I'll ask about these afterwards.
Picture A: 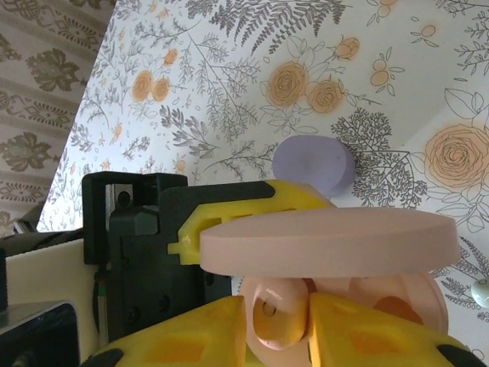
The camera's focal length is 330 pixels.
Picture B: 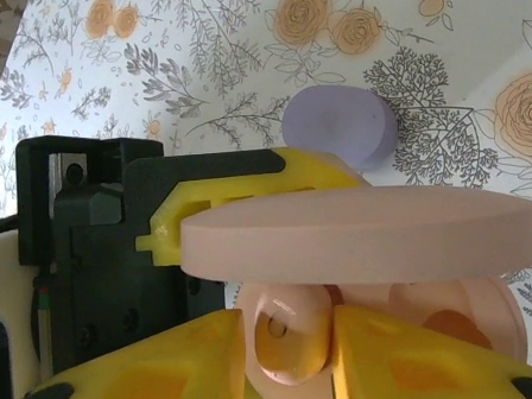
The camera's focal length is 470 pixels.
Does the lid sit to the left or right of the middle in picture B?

Right.

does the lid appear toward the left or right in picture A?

Right.

